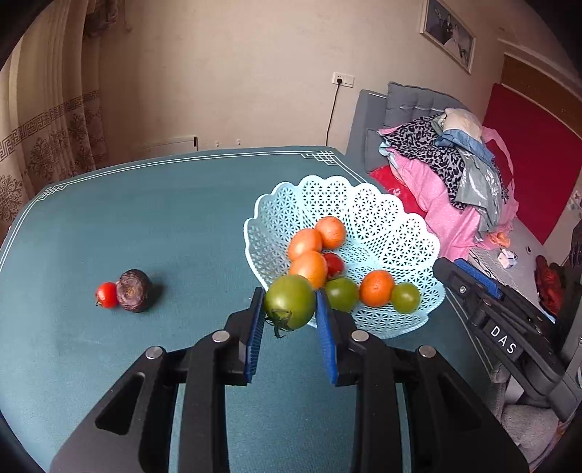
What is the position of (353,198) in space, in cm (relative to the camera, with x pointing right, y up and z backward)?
(9.0, 5.6, -29.7)

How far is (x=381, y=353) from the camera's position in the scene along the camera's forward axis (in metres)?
0.068

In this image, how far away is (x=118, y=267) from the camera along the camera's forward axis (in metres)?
0.207

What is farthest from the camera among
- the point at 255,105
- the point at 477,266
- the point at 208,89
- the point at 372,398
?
the point at 255,105

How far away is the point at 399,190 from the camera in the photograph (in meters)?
1.301

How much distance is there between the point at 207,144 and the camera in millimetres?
1267

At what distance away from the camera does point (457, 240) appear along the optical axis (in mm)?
920

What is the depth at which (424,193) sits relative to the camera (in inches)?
44.10

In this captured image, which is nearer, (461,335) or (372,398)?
(372,398)

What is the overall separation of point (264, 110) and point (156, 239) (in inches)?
50.86

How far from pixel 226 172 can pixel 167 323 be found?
11.41 inches

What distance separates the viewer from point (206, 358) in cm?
6.6

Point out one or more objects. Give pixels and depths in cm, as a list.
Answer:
- green tomato [290, 302]: 10.8 cm
- dark wrinkled fruit [134, 290]: 17.3 cm
- pale blue lattice basket [364, 189]: 29.4 cm
- small red tomato [334, 264]: 22.5 cm
- teal cloth [164, 218]: 27.8 cm

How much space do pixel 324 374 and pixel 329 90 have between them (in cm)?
162.0

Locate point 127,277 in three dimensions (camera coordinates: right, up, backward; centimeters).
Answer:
(-15.5, -3.7, -17.3)

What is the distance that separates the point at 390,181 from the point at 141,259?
4.865 ft

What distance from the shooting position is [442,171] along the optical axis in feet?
3.186

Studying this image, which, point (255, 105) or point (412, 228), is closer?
point (412, 228)
